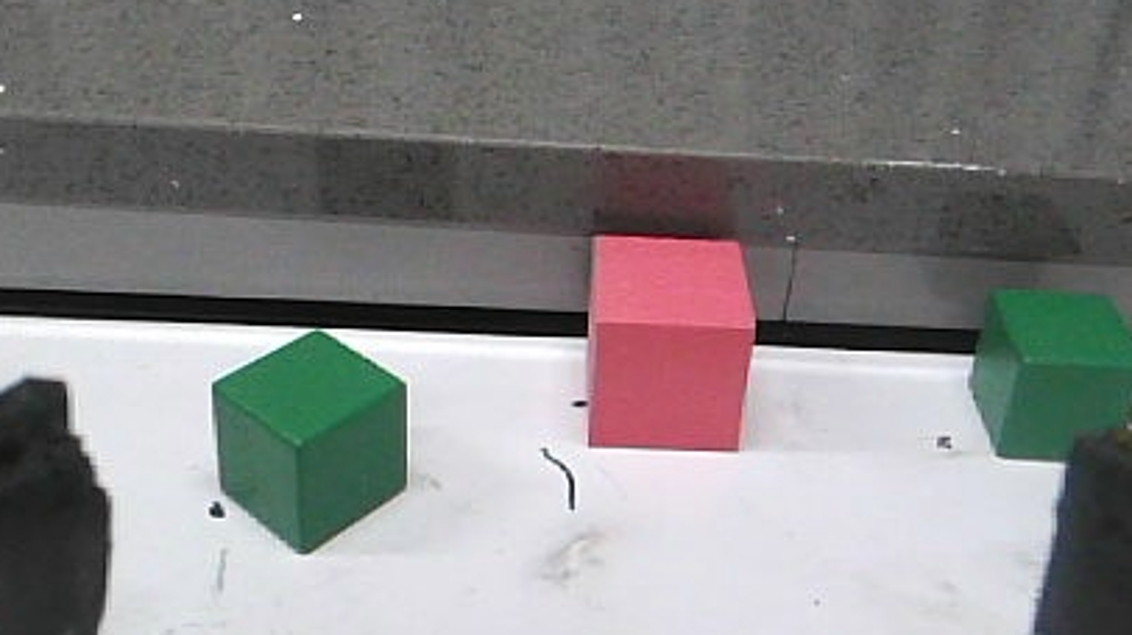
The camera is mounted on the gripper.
> To pass between the green cube at pixel (310, 419) and the big pink block at pixel (670, 321) without going around either, which side of the green cube at pixel (310, 419) should the fingers skim past, right or left?
Right.
> Would a block dropped immediately to the image-left of the big pink block at pixel (670, 321) crowd the space between the big pink block at pixel (670, 321) and the green cube at pixel (310, 419)?
Yes.
